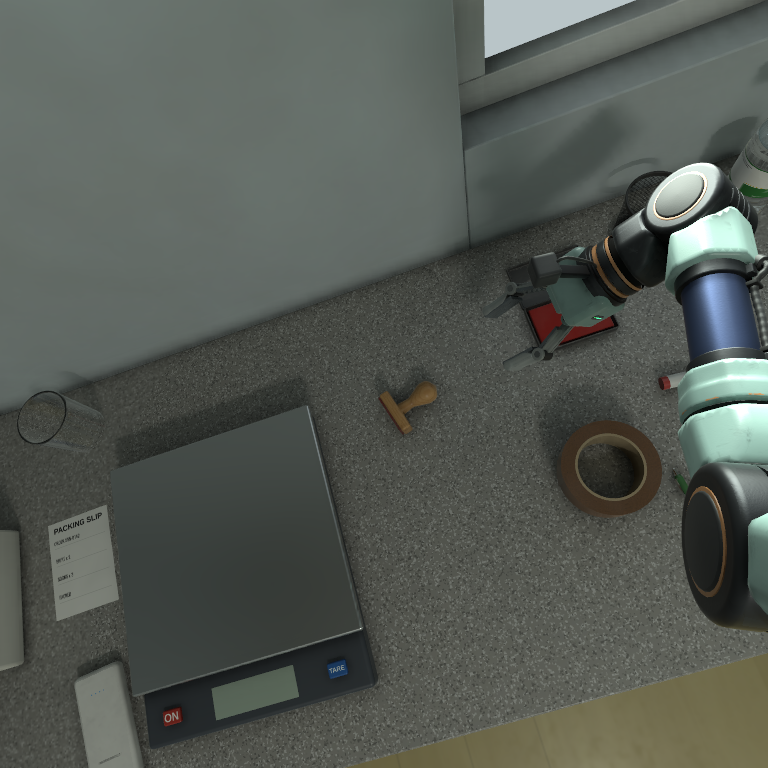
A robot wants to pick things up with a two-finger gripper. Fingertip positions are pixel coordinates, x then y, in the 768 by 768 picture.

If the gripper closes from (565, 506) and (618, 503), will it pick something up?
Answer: No

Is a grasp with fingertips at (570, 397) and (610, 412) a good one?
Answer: No

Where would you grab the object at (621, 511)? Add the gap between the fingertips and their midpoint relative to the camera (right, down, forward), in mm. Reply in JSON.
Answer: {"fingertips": [[602, 522], [611, 490]], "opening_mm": 42, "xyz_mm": [277, 152, 664]}

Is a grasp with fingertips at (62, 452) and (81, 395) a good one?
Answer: Yes

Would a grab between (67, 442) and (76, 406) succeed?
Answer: No

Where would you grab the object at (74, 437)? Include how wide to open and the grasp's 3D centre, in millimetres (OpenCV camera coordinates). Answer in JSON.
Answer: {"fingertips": [[59, 455], [84, 398]], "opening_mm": 89, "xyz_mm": [-462, 63, 794]}

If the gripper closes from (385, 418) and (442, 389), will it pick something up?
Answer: Yes

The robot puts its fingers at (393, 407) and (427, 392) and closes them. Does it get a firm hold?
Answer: No

